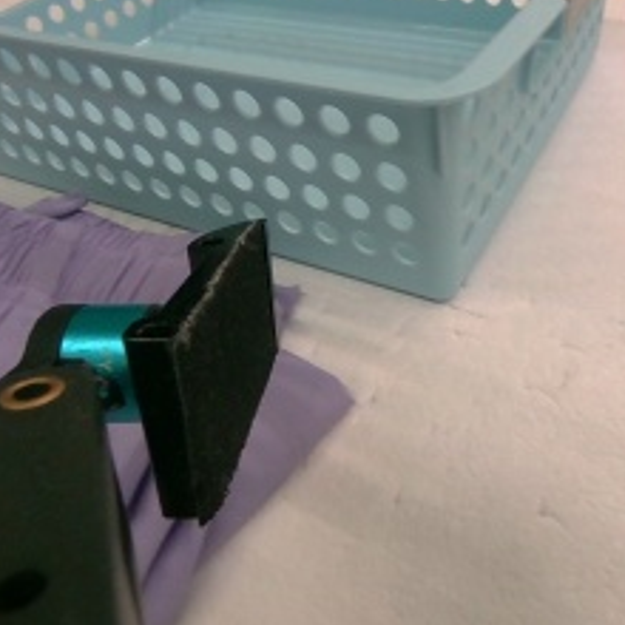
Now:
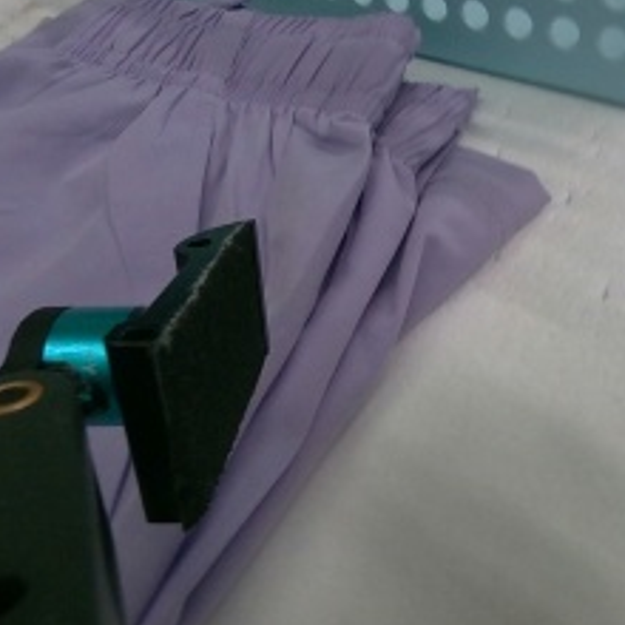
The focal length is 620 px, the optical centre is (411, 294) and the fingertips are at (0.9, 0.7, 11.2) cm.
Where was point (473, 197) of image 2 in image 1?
[275, 414]
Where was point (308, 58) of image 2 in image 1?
[130, 274]
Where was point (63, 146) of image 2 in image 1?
out of view
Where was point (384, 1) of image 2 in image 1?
[212, 205]
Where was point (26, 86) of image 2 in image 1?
out of view
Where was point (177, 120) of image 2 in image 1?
[0, 339]
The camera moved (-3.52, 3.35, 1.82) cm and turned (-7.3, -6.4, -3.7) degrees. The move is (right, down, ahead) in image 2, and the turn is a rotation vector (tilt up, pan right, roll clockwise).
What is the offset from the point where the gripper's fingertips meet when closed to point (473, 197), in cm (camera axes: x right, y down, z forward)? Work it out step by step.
Same point in image 1: (275, 414)
Lens distortion: small
Corrected for the turn = (275, 414) rotated by (7.3, 6.4, 3.7) degrees = (343, 326)
Shift in x = 343 - 473 = -130 px
Pixels from centre = 343 - 411 = -68 px
Depth = (focal length · move right - pixels from centre · move ahead) / shift = (620 · (-3.52) - (-68) · 1.82) / (-130) = (-2182.4 - (-123.76)) / (-130) = -2058.64 / (-130) = 15.8 cm
Right of the camera = (x - centre x) · depth / focal length = (473 - 411) · 15.8 / 620 = 1.6 cm
Down from the camera = (y - centre y) · depth / focal length = (197 - 294) · 15.8 / 620 = -2.5 cm
Offset = (right, down, depth) - fingertips = (1.6, -2.5, 15.8) - (0.9, 0.7, 11.2) = (0.7, -3.2, 4.6) cm
Would closing now pinch that exact spot? no
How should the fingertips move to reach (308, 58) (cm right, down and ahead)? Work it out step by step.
Same point in image 1: (130, 274)
Lens distortion: small
Corrected for the turn = (130, 274) rotated by (7.3, 6.4, 3.7) degrees = (211, 181)
Shift in y = 181 - 58 = 123 px
Pixels from centre = 181 - 294 = -113 px
Depth = (focal length · move down - pixels from centre · move ahead) / shift = (620 · 3.35 - (-113) · 1.82) / 123 = (2077 - (-205.66)) / 123 = 2282.66 / 123 = 18.6 cm
Right of the camera = (x - centre x) · depth / focal length = (308 - 411) · 18.6 / 620 = -3.1 cm
Down from the camera = (y - centre y) · depth / focal length = (58 - 294) · 18.6 / 620 = -7.1 cm
Offset = (right, down, depth) - fingertips = (-3.1, -7.1, 18.6) - (0.9, 0.7, 11.2) = (-4.0, -7.8, 7.4) cm
Would closing now pinch that exact spot? no
